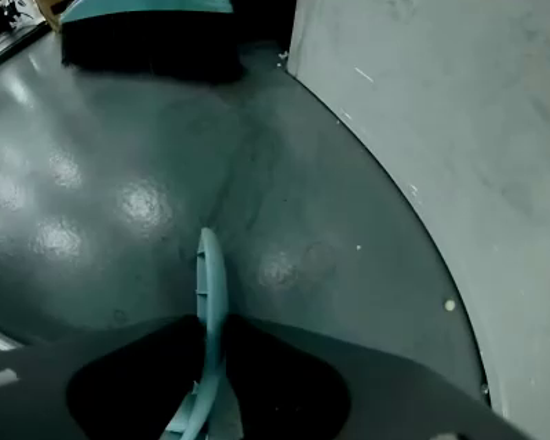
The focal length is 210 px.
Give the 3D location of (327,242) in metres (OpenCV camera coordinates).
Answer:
(0.033, 0.014, 0.136)

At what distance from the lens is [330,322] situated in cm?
11.8

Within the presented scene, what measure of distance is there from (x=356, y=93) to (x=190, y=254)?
0.619 ft

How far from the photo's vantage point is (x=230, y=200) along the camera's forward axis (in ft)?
0.446

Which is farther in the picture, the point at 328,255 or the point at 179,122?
the point at 179,122

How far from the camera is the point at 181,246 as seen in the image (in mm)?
116

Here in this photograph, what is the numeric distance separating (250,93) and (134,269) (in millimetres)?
186

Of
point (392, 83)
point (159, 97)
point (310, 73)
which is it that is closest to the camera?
point (392, 83)

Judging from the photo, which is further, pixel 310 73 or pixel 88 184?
pixel 310 73

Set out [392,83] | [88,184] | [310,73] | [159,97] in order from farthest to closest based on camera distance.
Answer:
[310,73], [159,97], [392,83], [88,184]

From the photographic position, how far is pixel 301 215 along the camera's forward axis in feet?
0.458

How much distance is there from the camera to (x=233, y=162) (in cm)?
14.9

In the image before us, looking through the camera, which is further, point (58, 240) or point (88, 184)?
point (88, 184)

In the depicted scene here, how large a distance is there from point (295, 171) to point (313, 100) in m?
0.101

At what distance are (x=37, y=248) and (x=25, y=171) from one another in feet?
0.309

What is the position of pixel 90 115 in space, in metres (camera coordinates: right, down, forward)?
(-0.176, -0.109, 0.142)

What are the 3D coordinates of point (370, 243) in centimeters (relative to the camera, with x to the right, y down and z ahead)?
(6.5, 1.5, 14.3)

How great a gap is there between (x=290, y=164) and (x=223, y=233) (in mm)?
72

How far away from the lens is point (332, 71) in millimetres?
179

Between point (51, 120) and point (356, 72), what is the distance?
310mm

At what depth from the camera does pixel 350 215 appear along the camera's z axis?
14.8cm

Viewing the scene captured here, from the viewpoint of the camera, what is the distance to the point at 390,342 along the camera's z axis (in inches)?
4.77

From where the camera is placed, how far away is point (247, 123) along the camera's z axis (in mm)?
168
